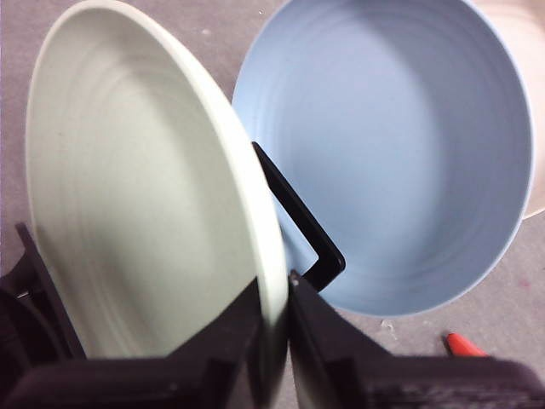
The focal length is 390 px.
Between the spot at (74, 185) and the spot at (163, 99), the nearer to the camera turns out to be the spot at (163, 99).
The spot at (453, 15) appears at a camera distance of 7.6 inches.
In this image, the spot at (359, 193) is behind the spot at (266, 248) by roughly 6.3 inches.
